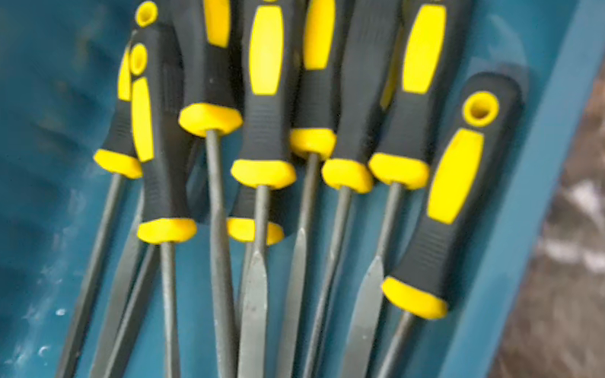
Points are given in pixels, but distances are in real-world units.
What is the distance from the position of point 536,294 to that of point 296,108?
0.262ft

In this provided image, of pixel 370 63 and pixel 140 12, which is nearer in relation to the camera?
pixel 370 63

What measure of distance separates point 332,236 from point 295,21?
0.184 ft

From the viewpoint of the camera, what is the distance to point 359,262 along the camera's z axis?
0.461 feet

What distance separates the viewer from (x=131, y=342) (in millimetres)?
163

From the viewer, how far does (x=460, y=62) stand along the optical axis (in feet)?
0.47

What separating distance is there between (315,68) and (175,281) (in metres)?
0.07

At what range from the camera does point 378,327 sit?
13.4 cm

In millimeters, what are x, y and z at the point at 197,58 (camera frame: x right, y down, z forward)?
(-29, -33, 149)

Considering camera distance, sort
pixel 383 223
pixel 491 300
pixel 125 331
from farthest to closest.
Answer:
pixel 125 331, pixel 383 223, pixel 491 300

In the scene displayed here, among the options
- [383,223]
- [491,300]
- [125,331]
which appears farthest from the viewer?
[125,331]

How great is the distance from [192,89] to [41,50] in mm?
56

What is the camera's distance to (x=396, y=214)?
13.6 cm

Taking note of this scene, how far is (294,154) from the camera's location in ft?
0.50

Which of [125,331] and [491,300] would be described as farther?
[125,331]

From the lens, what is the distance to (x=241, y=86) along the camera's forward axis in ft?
0.51

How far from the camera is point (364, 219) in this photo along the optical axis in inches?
5.63

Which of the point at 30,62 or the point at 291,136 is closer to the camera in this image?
the point at 291,136

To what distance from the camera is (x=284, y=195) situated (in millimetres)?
150

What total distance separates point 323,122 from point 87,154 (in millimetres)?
91

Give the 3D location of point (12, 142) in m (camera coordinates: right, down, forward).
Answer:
(-0.091, -0.013, 0.167)

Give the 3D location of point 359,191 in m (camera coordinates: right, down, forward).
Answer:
(0.016, 0.001, 0.141)

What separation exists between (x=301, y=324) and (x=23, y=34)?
11.8 cm
